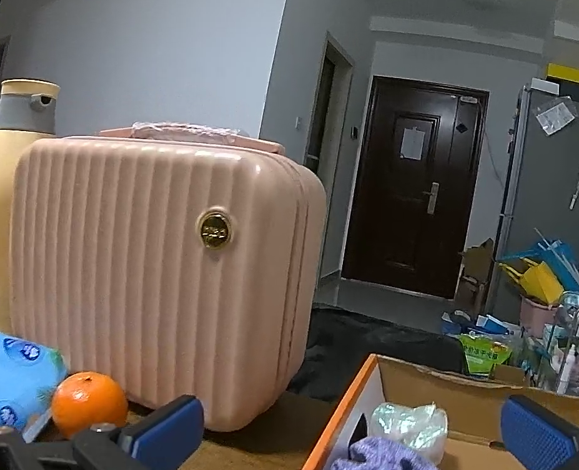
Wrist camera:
From the viewpoint of this photo, the point at (118,359) is 1.3 ft away.
Between the point at (394,348) and the point at (515,334), the nearer to the camera turns out to be the point at (394,348).
The point at (559,271) has a depth from the camera of 6.9 ft.
Comparing the point at (435,89) and the point at (362,338), the more distant object is the point at (435,89).
The range from the camera to the point at (453,203) is 14.4 ft.
